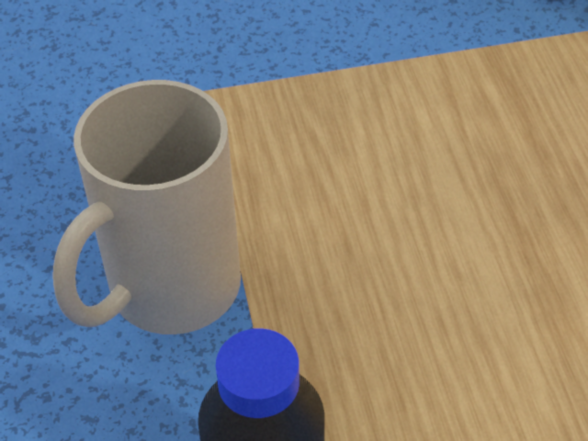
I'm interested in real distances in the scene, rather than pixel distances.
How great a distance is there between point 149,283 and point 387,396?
128mm

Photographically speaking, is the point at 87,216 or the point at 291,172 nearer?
the point at 87,216

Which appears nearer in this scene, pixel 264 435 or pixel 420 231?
pixel 264 435

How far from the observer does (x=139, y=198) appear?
475 millimetres

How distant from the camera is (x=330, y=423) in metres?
0.522

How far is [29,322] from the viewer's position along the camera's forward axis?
56.2 centimetres

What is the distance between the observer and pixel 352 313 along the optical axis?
0.562 metres

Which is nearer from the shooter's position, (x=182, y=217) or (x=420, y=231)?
(x=182, y=217)

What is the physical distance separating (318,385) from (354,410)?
0.022 m

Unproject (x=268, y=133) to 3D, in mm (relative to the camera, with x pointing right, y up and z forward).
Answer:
(-15, 51, 646)

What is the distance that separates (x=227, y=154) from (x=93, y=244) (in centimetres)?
13.4

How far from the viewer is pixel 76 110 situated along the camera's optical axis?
66.1cm

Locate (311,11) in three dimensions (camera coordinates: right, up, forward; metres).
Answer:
(0.012, 0.138, 0.717)

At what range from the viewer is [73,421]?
1.722 ft

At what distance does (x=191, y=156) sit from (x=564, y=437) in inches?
8.91

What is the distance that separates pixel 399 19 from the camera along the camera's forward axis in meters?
0.711

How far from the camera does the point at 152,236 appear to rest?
1.623ft
